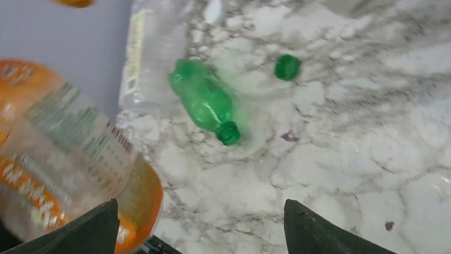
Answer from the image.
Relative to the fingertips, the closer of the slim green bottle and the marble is the marble.
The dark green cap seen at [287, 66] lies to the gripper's right.
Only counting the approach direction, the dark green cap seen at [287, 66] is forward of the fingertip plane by 260 mm.
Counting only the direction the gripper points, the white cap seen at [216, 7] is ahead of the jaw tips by 434 mm.
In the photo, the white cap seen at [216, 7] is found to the right of the gripper.
